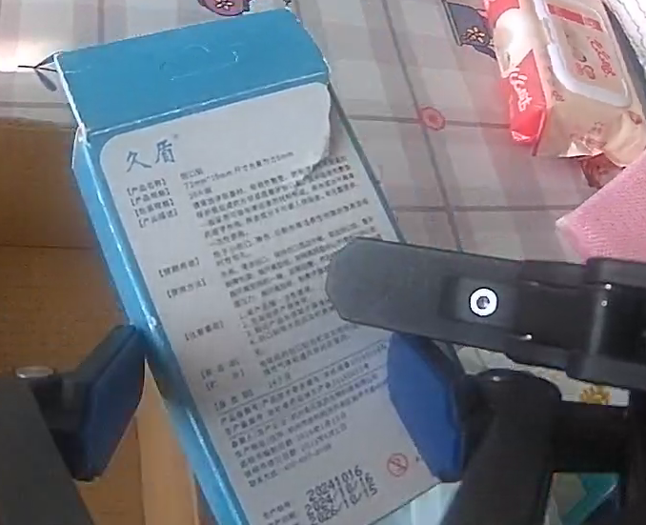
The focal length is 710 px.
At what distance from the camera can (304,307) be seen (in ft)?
0.515

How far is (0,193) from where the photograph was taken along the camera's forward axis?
12.44 inches

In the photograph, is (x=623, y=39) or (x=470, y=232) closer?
(x=470, y=232)

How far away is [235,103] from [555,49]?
434mm

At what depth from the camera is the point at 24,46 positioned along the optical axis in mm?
425

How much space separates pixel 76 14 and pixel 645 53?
0.468 metres

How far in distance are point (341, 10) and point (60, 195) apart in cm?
30.5

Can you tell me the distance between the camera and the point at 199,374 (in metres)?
0.147

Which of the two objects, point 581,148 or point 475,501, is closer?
point 475,501

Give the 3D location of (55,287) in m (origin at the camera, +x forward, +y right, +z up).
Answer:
(0.365, -0.143, -0.016)

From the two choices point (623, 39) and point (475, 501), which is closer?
point (475, 501)

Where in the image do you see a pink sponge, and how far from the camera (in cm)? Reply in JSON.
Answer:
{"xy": [638, 212], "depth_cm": 49.0}

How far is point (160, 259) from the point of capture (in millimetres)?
147

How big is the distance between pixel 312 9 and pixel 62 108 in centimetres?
21.5

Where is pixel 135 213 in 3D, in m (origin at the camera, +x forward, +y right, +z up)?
(0.147, -0.039, 0.010)

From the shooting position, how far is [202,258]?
150mm

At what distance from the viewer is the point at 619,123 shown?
51.6cm

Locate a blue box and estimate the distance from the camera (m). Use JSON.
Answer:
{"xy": [238, 250], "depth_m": 0.153}

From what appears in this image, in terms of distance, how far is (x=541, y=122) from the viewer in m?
0.496
